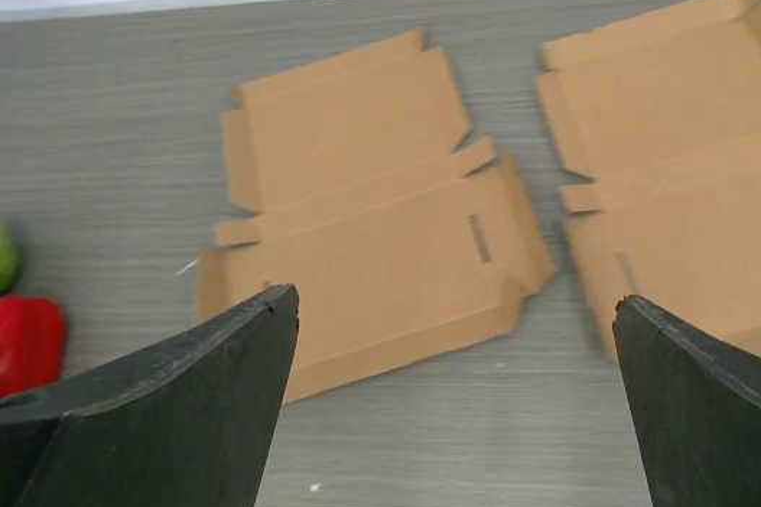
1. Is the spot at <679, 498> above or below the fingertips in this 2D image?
Below.
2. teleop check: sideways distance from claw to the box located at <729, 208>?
220mm to the right.
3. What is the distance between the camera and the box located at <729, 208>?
463mm.
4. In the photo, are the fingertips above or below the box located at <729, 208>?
Below.
